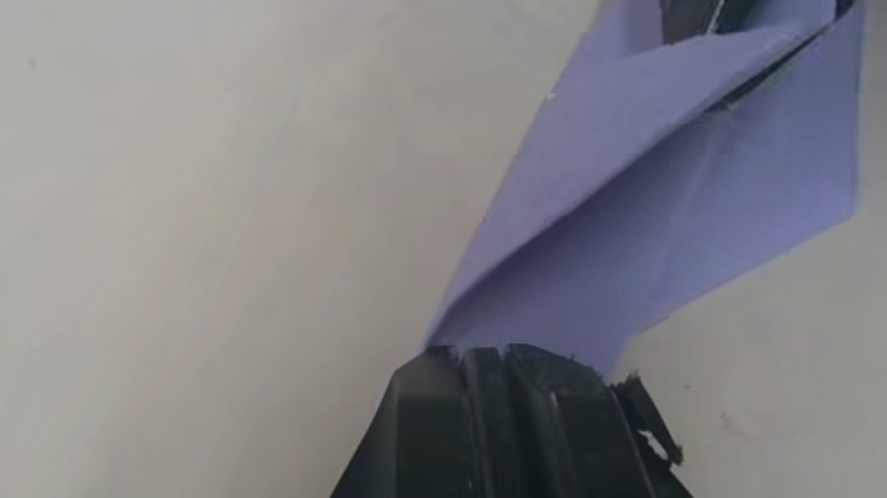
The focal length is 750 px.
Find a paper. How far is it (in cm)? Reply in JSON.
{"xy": [609, 165], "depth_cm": 10.8}
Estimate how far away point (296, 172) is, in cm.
13.4
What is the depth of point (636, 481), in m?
0.064
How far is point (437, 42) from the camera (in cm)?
14.5
